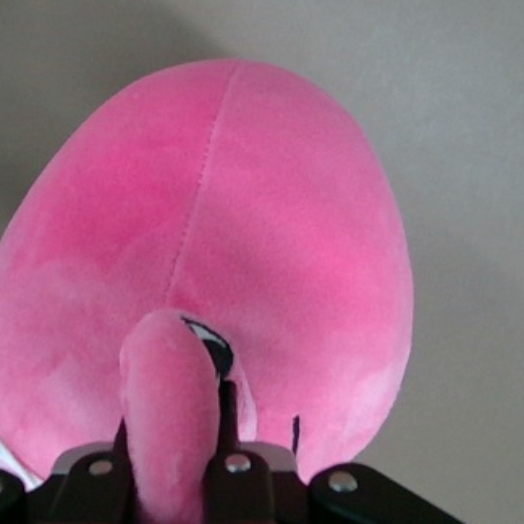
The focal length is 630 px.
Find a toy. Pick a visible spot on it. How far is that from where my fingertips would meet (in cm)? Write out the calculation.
Where the fingertips would meet: at (184, 414), depth ≈ 16.4 cm
Toy: at (209, 233), depth ≈ 18.3 cm
Forward = object depth − fingertip depth = 18.3 − 16.4 = 1.9 cm
Right of the fingertips ≈ 0.6 cm
Down from the fingertips ≈ -4.6 cm
Total distance = √(forward² + right² + down²) = √(1.9² + 0.6² + (-4.6)²) = 5.0 cm
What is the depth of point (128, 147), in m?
0.200
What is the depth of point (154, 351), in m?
0.133
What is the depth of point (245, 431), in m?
0.159
